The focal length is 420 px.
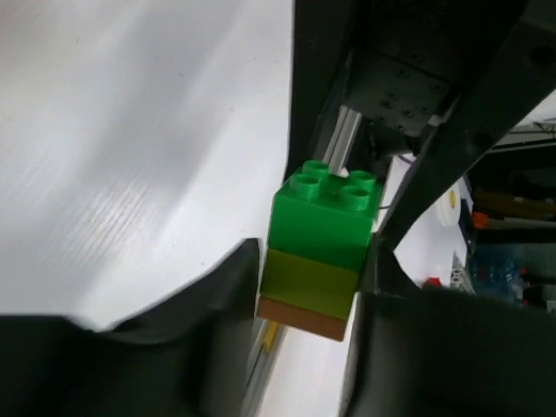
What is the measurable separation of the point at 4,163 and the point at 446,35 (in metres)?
0.24

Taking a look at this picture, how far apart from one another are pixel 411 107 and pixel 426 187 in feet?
0.15

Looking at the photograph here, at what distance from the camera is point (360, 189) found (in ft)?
0.43

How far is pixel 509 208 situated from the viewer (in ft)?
13.36

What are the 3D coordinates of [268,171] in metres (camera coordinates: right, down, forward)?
(-0.009, -0.039, 0.439)

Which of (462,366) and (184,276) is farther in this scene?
(184,276)

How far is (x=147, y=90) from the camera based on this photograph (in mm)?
329

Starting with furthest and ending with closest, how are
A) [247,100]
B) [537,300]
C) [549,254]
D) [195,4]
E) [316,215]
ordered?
[537,300]
[549,254]
[247,100]
[195,4]
[316,215]

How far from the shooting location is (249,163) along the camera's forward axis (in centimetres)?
41.6

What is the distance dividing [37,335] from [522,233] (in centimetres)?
473.2

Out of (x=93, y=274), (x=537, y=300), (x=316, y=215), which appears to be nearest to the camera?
(x=316, y=215)

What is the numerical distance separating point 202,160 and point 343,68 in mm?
236

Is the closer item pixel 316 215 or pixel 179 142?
pixel 316 215

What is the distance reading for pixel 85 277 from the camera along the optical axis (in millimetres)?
282

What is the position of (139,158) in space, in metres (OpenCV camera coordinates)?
(-0.104, -0.038, 0.319)

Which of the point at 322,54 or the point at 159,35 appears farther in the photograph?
the point at 159,35

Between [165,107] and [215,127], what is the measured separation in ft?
0.18

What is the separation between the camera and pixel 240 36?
0.42 metres

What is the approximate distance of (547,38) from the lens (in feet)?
0.34

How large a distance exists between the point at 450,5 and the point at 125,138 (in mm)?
249

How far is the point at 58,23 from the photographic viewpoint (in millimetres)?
277

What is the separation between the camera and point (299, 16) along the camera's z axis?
0.428 ft

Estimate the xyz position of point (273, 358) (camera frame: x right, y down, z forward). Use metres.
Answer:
(-0.004, 0.151, 0.423)
